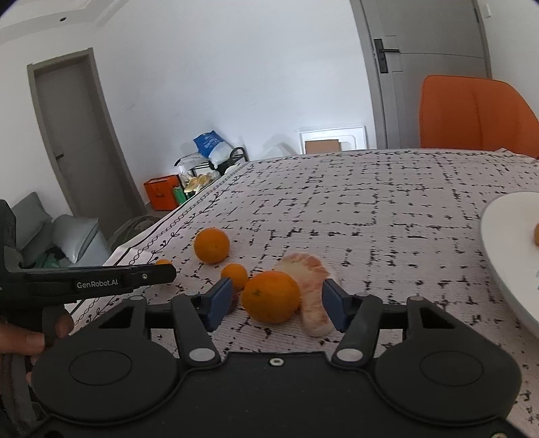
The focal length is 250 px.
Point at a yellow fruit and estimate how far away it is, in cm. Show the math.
Location: (270, 297)
Edges: (241, 297), (299, 297)
Apparent span = 299 - 241 = 58 px
Actual span: about 4.3 cm
Depth = focal length * actual span / apparent span = 250 * 4.3 / 58 = 18.5 cm
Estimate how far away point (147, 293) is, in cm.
24.1
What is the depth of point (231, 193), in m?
0.440
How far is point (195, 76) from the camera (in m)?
1.722
